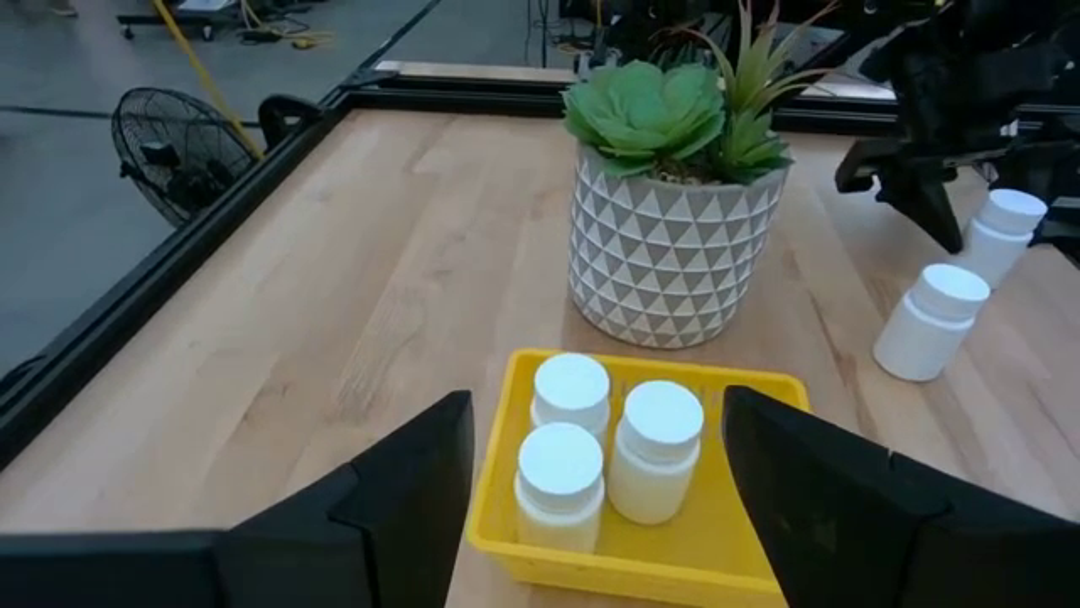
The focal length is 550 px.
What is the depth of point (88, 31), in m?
3.79
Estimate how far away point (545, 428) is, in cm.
23.7
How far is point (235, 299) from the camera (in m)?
0.41
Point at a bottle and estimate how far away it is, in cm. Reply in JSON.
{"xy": [658, 431], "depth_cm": 23.7}
